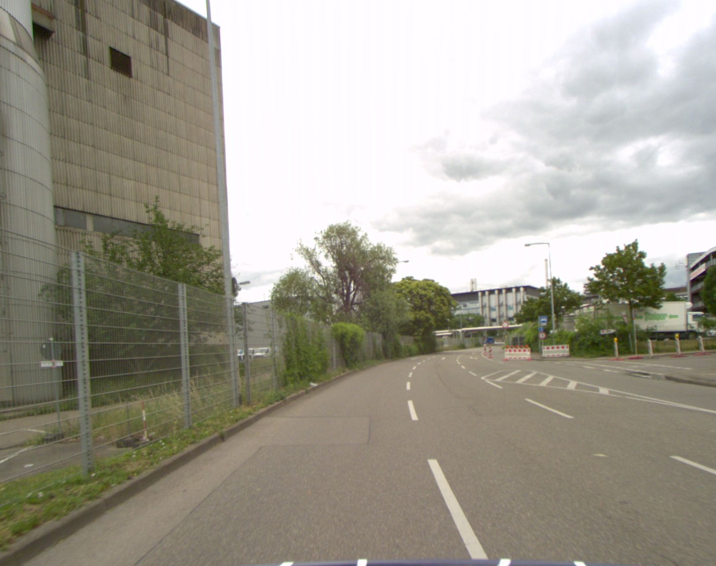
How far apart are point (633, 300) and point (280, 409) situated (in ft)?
113

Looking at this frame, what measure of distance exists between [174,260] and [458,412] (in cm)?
2024

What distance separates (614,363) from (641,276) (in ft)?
46.2

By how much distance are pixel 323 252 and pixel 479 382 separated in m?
30.6

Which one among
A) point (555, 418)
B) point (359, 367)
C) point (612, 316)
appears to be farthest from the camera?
point (612, 316)

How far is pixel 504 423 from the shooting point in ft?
26.2

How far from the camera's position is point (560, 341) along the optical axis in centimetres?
3979

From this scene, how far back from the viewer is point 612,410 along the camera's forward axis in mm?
9127

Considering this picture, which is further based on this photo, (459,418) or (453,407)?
(453,407)

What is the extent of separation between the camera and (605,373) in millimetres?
18895

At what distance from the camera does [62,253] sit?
91.1ft

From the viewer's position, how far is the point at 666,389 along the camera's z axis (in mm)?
12865

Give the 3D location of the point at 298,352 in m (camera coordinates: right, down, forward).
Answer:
(-2.14, 2.56, 15.27)

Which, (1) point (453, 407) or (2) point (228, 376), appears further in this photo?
(1) point (453, 407)

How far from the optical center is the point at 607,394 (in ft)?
39.1

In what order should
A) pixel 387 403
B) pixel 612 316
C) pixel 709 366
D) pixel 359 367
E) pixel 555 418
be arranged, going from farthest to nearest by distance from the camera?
pixel 612 316 → pixel 359 367 → pixel 709 366 → pixel 387 403 → pixel 555 418

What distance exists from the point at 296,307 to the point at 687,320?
34.5 m

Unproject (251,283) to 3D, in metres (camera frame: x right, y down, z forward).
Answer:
(-9.37, 0.20, 37.81)

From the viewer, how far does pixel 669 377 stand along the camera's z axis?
16.0 meters

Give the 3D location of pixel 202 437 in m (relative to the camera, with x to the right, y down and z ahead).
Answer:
(-2.60, 2.58, 6.80)

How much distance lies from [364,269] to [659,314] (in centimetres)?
2656

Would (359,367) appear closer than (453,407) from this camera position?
No

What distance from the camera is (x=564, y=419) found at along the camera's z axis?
8.38m
